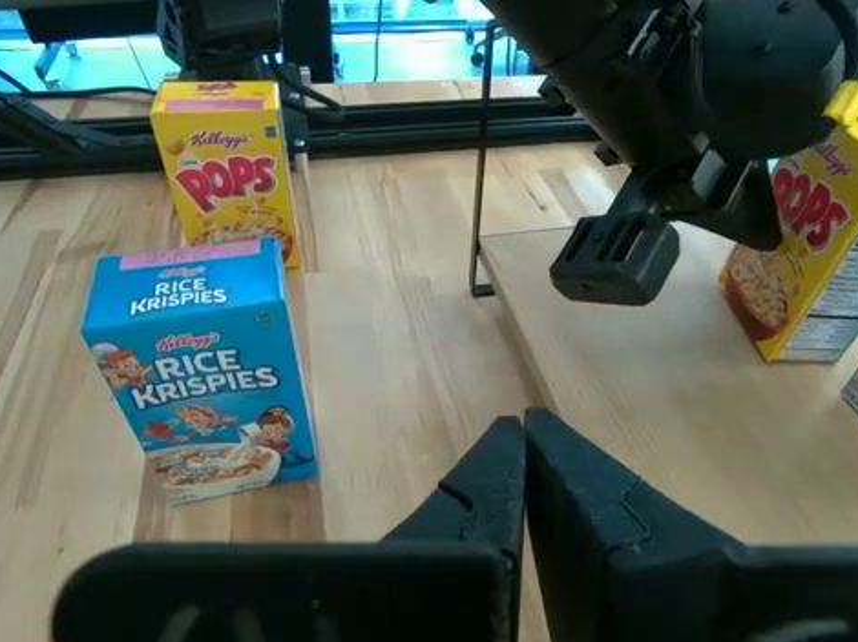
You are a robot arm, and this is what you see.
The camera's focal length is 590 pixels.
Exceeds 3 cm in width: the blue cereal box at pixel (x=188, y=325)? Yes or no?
yes
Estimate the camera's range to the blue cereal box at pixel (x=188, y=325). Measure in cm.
approx. 22.1 cm
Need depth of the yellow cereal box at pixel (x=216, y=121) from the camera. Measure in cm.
approx. 34.9 cm
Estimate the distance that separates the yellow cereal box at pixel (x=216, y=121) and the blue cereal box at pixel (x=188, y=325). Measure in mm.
approx. 182 mm
